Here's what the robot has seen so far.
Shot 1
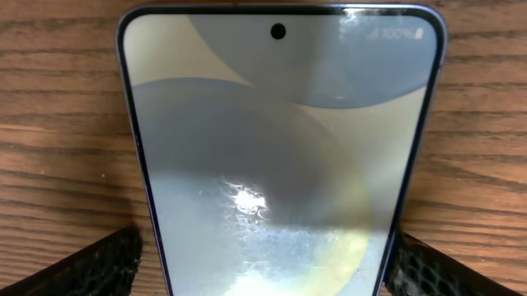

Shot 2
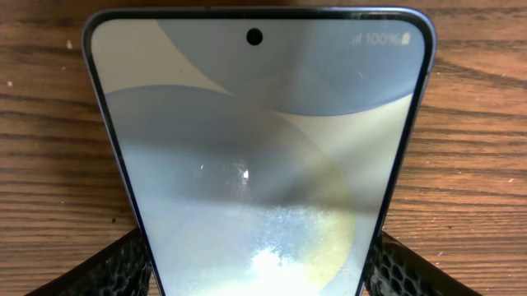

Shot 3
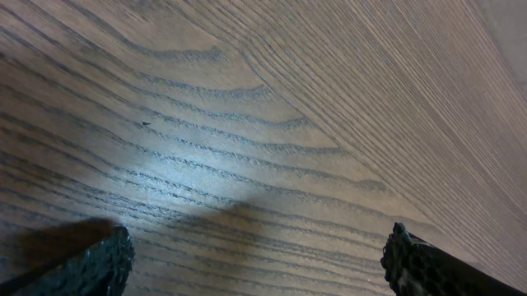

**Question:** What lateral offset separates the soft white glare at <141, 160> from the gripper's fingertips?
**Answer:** left: 0.049 m

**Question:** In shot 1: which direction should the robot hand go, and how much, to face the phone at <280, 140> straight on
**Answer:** right: 0.005 m, then up: 0.043 m

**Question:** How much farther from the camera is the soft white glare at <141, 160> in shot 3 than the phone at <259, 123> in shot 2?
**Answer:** 0.040 m

